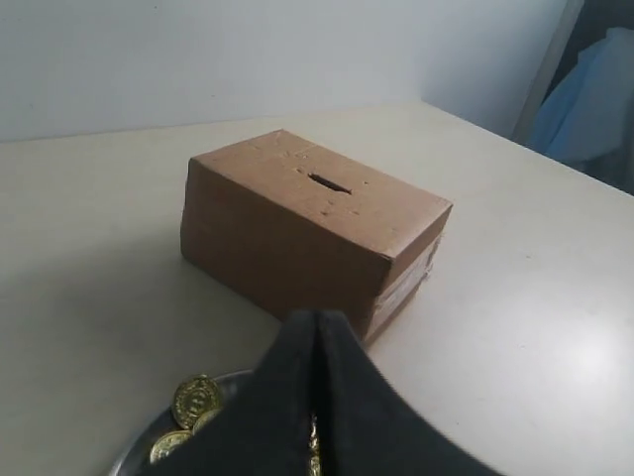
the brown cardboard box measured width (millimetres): 224
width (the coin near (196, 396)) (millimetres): 23
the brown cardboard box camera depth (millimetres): 369
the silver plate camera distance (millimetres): 281
